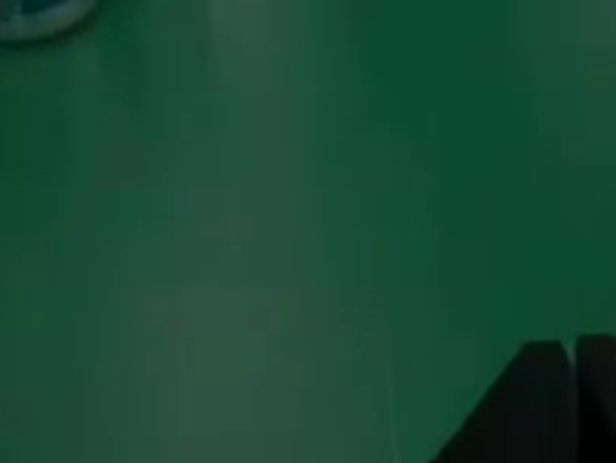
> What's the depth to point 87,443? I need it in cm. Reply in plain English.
The depth of point 87,443 is 25.1 centimetres.
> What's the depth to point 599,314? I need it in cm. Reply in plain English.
The depth of point 599,314 is 26.3 centimetres.
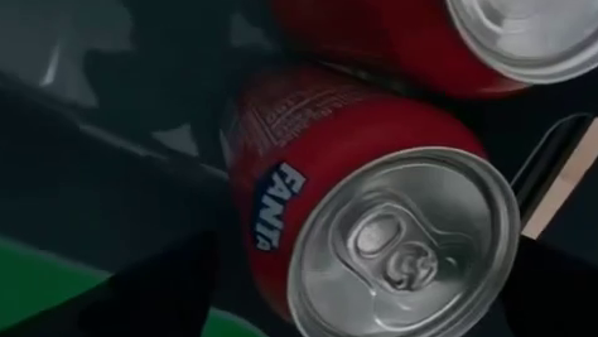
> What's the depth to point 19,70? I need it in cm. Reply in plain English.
The depth of point 19,70 is 16.7 centimetres.
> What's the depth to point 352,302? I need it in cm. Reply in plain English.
The depth of point 352,302 is 9.0 centimetres.
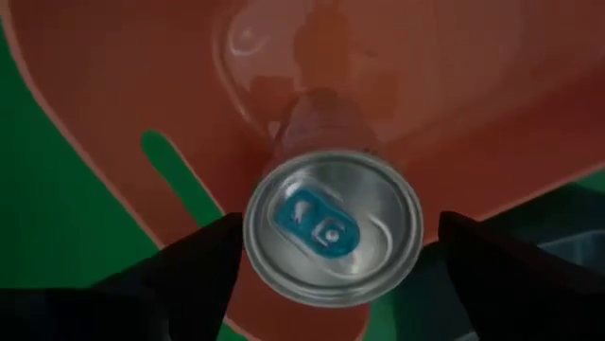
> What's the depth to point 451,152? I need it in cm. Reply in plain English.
The depth of point 451,152 is 20.0 centimetres.
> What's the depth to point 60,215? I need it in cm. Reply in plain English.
The depth of point 60,215 is 25.3 centimetres.
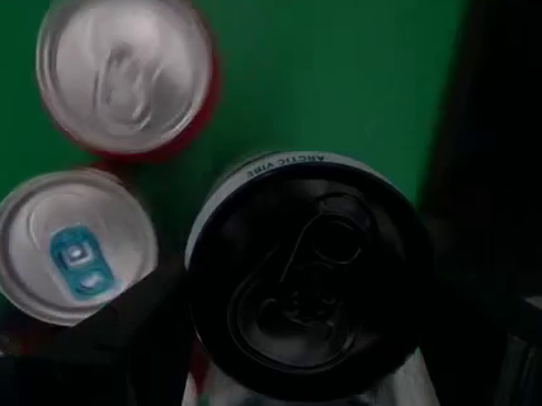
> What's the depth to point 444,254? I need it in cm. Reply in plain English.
The depth of point 444,254 is 31.7 centimetres.
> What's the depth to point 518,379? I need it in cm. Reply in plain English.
The depth of point 518,379 is 6.2 centimetres.
